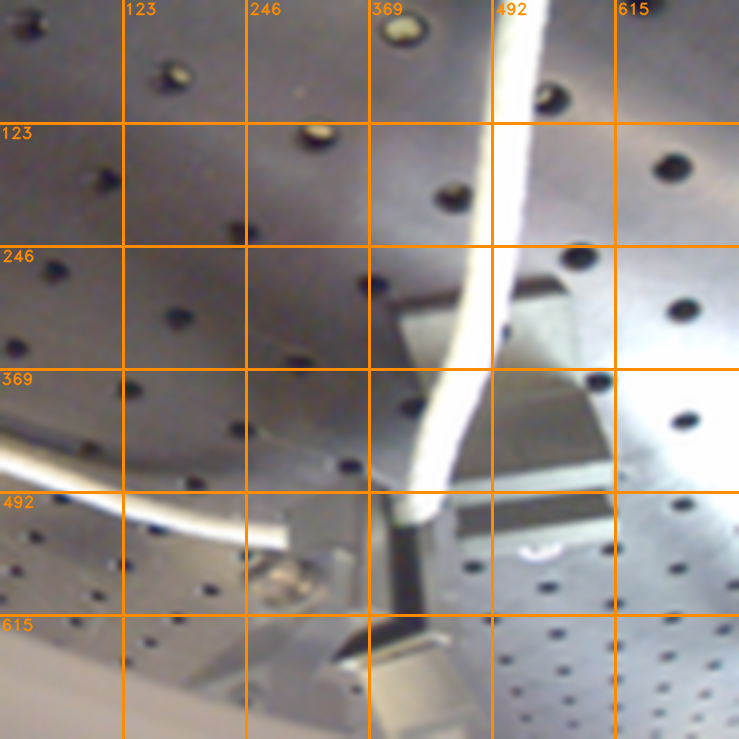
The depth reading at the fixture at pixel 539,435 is 131 mm.
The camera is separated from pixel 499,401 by 142 mm.
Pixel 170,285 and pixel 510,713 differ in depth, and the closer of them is pixel 170,285.
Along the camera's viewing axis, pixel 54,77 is 104 mm out.
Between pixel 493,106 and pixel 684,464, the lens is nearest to pixel 493,106.
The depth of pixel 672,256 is 124 mm.
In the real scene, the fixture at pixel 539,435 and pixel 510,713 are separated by 202 mm, point to point.
